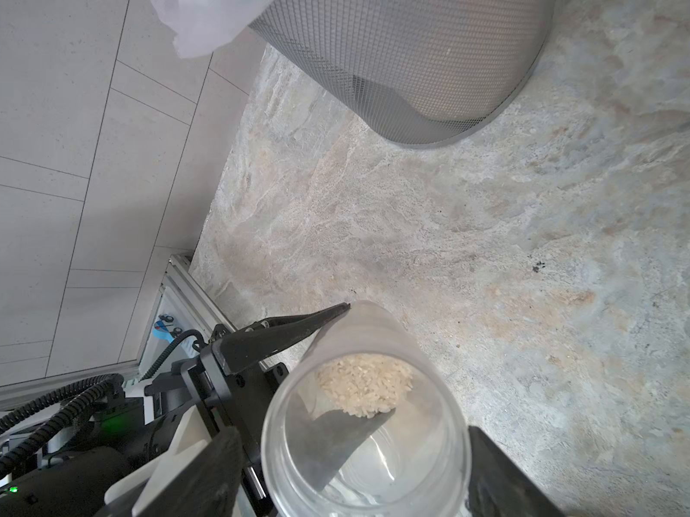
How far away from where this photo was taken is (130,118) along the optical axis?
19.33 inches

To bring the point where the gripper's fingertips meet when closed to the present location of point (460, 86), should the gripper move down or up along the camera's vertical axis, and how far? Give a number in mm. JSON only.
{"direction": "up", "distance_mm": 191}

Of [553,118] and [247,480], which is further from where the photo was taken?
[553,118]

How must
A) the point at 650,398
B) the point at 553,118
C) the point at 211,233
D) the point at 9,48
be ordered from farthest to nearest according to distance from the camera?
the point at 211,233 > the point at 9,48 > the point at 553,118 > the point at 650,398

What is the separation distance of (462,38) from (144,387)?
0.498 meters

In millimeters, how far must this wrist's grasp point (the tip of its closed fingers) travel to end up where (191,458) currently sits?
75

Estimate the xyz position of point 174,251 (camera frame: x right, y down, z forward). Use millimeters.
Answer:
(-384, -12, 658)

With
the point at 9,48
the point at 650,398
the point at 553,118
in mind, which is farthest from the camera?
the point at 9,48

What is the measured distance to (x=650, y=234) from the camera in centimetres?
25.1

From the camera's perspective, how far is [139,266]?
0.619 metres

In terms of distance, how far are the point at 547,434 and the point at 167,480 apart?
0.329 m

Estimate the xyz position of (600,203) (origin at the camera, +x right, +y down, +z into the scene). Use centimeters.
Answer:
(23.7, -4.7, 27.0)

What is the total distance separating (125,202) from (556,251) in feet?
2.216

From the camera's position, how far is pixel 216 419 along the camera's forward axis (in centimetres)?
17.3

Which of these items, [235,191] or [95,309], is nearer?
[235,191]

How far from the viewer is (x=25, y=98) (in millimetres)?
405

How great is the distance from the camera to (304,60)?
220mm

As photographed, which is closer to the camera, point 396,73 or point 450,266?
point 396,73

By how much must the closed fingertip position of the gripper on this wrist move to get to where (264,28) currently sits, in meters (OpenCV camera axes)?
(-0.051, -0.188, 0.094)

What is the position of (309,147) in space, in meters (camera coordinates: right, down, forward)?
(-0.055, -0.160, 0.461)

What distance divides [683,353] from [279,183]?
505mm

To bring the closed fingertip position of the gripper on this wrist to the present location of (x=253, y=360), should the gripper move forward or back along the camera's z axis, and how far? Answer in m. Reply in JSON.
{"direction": "forward", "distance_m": 0.084}

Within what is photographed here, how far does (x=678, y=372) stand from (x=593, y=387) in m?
0.059

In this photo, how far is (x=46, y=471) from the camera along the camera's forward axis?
160 millimetres

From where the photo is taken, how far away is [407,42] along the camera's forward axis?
0.631ft

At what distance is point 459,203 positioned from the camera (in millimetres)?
336

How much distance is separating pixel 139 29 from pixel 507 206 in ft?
1.851
